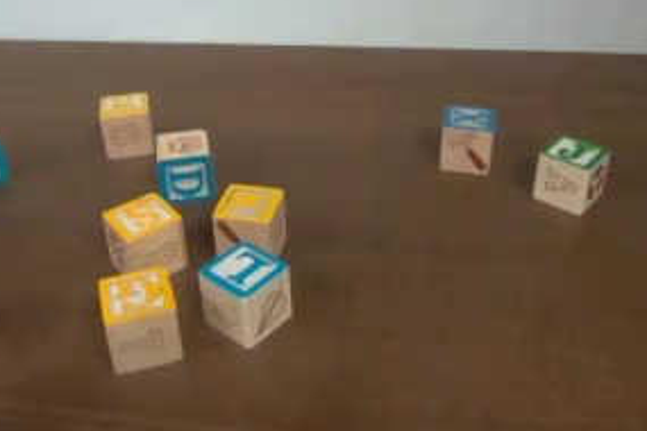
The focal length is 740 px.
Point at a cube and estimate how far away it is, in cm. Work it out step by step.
Pixel: (248, 275)
Opposite edges: (207, 323), (284, 263)
Size in the image = sqrt((284 - 207)^2 + (323 - 263)^2) = 98 px
True size ≈ 4.5 cm
Distance from the camera = focal length * true size / size in the image = 740 * 4.5 / 98 = 34.0 cm
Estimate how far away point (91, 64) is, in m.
0.60
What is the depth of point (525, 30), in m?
0.60
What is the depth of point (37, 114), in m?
0.53
